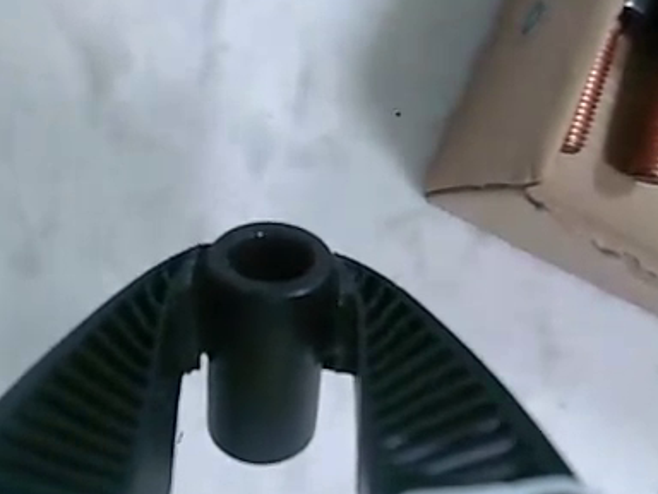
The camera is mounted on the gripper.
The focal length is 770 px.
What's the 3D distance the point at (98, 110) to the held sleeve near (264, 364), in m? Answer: Approximately 0.068 m
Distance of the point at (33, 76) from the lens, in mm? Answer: Approximately 153 mm
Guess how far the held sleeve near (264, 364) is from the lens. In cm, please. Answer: Approximately 12.2 cm
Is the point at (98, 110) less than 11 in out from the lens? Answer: Yes
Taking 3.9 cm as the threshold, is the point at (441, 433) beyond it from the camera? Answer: Yes
